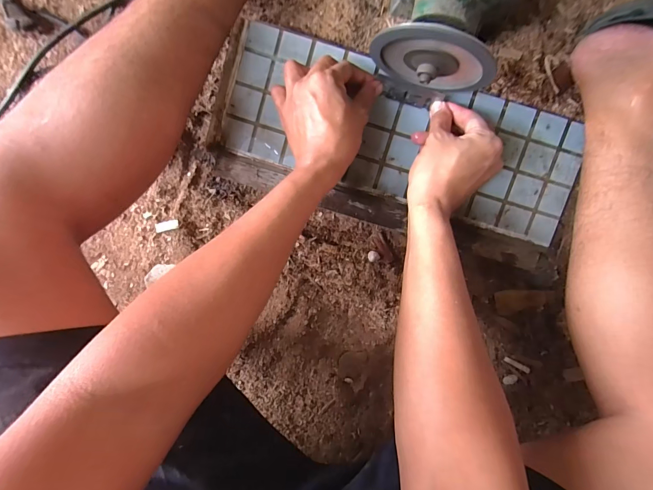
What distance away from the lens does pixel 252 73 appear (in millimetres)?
413

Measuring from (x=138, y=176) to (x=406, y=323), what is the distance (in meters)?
0.301

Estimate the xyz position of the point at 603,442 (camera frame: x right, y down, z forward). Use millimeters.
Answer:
(252, 179, 309)

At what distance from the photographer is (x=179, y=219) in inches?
18.29

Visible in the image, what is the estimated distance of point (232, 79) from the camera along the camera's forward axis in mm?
413

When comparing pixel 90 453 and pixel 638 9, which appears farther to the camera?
pixel 638 9

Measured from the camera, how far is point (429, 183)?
1.146 ft

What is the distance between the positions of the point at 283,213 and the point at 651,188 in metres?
0.379

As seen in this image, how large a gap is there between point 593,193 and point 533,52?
190 millimetres

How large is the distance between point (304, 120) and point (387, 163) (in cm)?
12.6

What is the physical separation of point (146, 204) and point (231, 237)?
253 millimetres

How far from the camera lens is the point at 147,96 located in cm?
31.7

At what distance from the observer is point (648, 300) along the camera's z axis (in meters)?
0.317

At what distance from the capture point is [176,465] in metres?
0.299

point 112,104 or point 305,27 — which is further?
point 305,27

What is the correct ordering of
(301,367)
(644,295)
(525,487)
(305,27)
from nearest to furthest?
(525,487) → (644,295) → (305,27) → (301,367)

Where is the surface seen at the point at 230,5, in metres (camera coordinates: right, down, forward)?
(-0.107, -0.267, 0.379)

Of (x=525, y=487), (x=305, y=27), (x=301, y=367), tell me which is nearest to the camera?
(x=525, y=487)

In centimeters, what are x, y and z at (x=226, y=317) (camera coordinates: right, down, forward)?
(-7.6, 5.5, 25.9)

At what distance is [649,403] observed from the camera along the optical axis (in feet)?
0.993

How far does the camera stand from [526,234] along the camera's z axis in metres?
0.437

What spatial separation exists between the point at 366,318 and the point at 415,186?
0.725 ft
